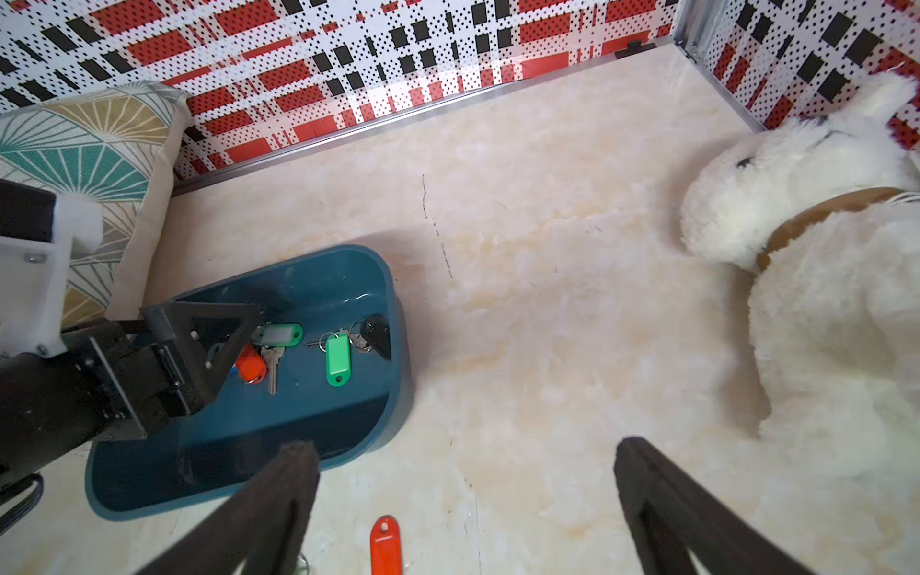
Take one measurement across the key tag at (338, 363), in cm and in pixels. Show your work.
True size ≈ 4.8 cm
Edge pixels: (332, 333), (343, 384)
Apparent size = sqrt((343 - 332)^2 + (384 - 333)^2) = 52 px
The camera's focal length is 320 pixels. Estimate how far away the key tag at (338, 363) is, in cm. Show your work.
Depth = focal length * true size / apparent size = 320 * 4.8 / 52 = 29.5 cm
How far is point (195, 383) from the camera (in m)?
0.202
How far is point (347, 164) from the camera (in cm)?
44.3
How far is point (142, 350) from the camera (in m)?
0.190
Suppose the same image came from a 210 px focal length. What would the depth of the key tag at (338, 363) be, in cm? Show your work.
Depth = focal length * true size / apparent size = 210 * 4.8 / 52 = 19.4 cm
